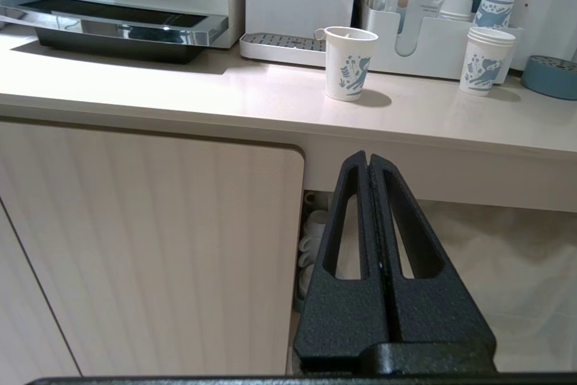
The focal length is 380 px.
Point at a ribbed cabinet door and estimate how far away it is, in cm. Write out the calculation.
Location: (138, 246)
Endpoints: (23, 245), (293, 269)
Span in the image = √((293 - 23)² + (269 - 245)²) = 271 px
Real span ≈ 40.4 cm
Distance from the camera = focal length · real span / span in the image = 380 · 40.4 / 271 = 56.6 cm
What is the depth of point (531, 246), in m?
0.789
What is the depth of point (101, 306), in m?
0.638
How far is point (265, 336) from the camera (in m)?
0.697
